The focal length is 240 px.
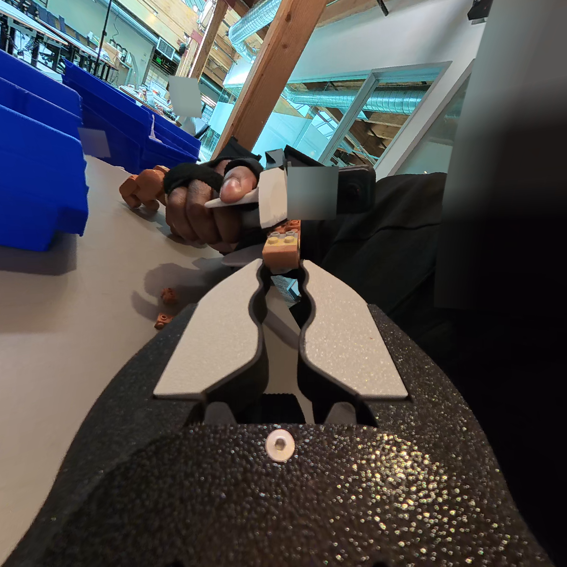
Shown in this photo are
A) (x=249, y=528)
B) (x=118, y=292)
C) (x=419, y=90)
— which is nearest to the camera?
(x=249, y=528)

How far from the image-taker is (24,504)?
9.5 centimetres

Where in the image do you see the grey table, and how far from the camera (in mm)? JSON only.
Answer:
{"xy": [61, 353], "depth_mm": 147}

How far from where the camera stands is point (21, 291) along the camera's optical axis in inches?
6.42

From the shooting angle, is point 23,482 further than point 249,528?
Yes

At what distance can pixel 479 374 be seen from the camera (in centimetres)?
19.0

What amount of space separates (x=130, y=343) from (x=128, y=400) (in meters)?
0.140

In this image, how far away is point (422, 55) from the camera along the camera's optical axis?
2.174m

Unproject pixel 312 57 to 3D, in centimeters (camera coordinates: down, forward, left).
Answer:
(-361.4, 380.3, -46.0)

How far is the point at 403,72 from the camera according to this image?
2.345 meters

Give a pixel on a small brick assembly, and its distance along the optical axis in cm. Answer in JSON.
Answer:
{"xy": [280, 245], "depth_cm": 11.7}

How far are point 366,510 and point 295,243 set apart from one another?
0.096 meters

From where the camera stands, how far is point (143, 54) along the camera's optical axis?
488.6 centimetres

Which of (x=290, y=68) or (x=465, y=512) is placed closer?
(x=465, y=512)

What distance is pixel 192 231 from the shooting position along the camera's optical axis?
218mm

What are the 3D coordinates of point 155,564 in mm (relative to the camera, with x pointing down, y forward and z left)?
(42, 36, 19)

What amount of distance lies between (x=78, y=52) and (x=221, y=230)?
22.685 ft

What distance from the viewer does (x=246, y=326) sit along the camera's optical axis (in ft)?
0.271

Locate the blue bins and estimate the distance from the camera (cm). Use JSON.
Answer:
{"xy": [37, 172], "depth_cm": 16.0}
